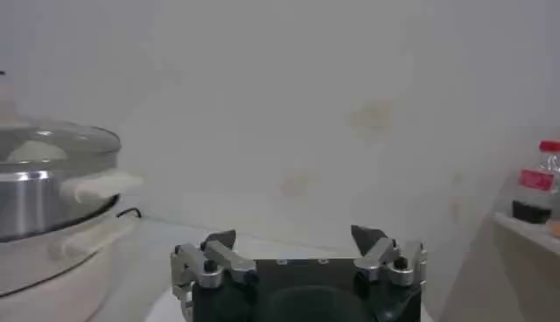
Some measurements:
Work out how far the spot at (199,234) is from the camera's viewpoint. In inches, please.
25.9 inches
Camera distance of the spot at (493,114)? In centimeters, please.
59.4 centimeters
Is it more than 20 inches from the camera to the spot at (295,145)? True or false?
true
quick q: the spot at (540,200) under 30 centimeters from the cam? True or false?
false
